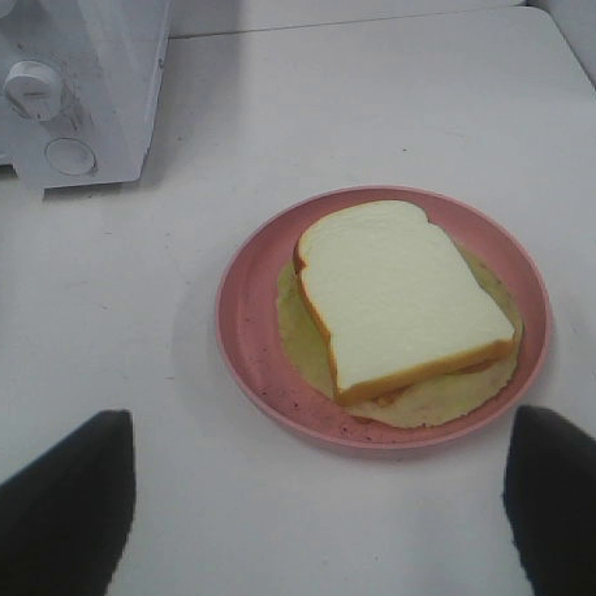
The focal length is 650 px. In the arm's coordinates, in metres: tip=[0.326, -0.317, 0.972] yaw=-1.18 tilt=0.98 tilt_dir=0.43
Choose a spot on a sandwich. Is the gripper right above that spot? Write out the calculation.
Sandwich: at (398, 293)
Going straight down, the gripper lands: below the image
Offset right in the image ~ 0.041 m
Offset up in the image ~ 0.175 m
Image right, in the arm's axes = (cos(yaw), sin(yaw)) = (cos(-1.18), sin(-1.18)) = (0.381, -0.925)
Image up, in the arm's axes = (-sin(yaw), cos(yaw)) = (0.925, 0.381)
Move = offset right * image right + offset up * image up = 0.041 * (0.381, -0.925) + 0.175 * (0.925, 0.381) = (0.177, 0.029) m
Target = tip + move = (0.326, -0.317) + (0.177, 0.029) = (0.503, -0.288) m
Distance to move = sqrt(0.177**2 + 0.029**2) = 0.179 m
Lined up (within 0.02 m)? 0.179 >= 0.02, so no
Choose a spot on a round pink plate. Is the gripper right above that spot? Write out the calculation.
Round pink plate: at (245, 353)
Going straight down, the gripper lands: below the image
Offset right in the image ~ -0.055 m
Offset up in the image ~ 0.162 m
Image right, in the arm's axes = (cos(yaw), sin(yaw)) = (cos(-1.18), sin(-1.18)) = (0.381, -0.925)
Image up, in the arm's axes = (-sin(yaw), cos(yaw)) = (0.925, 0.381)
Move = offset right * image right + offset up * image up = -0.055 * (0.381, -0.925) + 0.162 * (0.925, 0.381) = (0.129, 0.113) m
Target = tip + move = (0.326, -0.317) + (0.129, 0.113) = (0.455, -0.204) m
Distance to move = sqrt(0.129**2 + 0.113**2) = 0.171 m
Lined up (within 0.02 m)? 0.171 >= 0.02, so no
